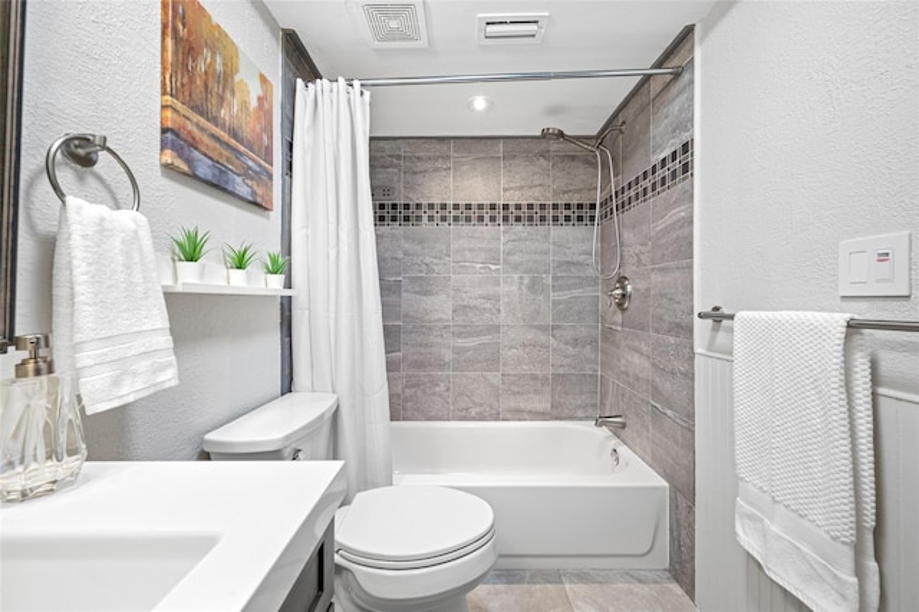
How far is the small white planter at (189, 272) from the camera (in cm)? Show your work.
Endpoints: (174, 271), (203, 271)
True span ≈ 6.8 cm
Span in pixels = 203 - 174 = 29 px
Focal length ≈ 440 px
Distance from the camera = focal length × true span / span in pixels = 440 × 6.8 / 29 = 103.2 cm
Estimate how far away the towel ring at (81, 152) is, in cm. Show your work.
Endpoints: (45, 172), (133, 172)
True span ≈ 15.8 cm
Span in pixels = 133 - 45 = 88 px
Distance from the camera = focal length × true span / span in pixels = 440 × 15.8 / 88 = 79.0 cm
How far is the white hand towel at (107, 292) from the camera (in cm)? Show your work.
Endpoints: (69, 195), (110, 409)
True span ≈ 37.1 cm
Span in pixels = √((110 - 69)² + (409 - 195)²) = 218 px
Distance from the camera = focal length × true span / span in pixels = 440 × 37.1 / 218 = 74.9 cm
